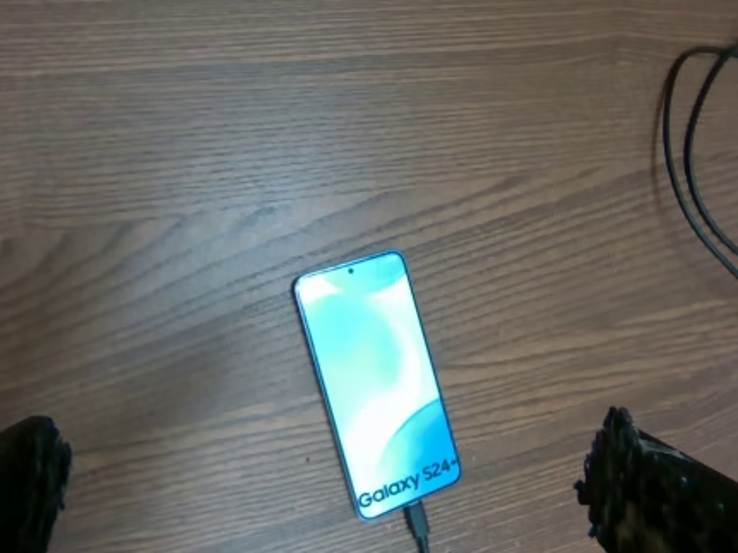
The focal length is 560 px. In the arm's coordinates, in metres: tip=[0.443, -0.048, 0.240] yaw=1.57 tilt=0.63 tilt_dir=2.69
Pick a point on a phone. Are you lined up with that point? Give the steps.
Phone: at (355, 297)
Spot straight below the gripper: (206, 347)
Gap right in the picture: about 0.090 m
Gap up in the picture: about 0.032 m
Picture right, in the arm's axes = (cos(yaw), sin(yaw)) = (cos(1.57), sin(1.57)) = (0.001, 1.000)
Picture up, in the arm's axes = (-sin(yaw), cos(yaw)) = (-1.000, 0.001)
Move = gap right * picture right + gap up * picture up = 0.090 * (0.001, 1.000) + 0.032 * (-1.000, 0.001) = (-0.032, 0.090) m
Goal = tip + move = (0.443, -0.048) + (-0.032, 0.090) = (0.411, 0.042) m
Length of the move = sqrt((-0.032)^2 + 0.090^2) = 0.096 m
Lined up (within 0.02 m)? 0.096 >= 0.02, so no
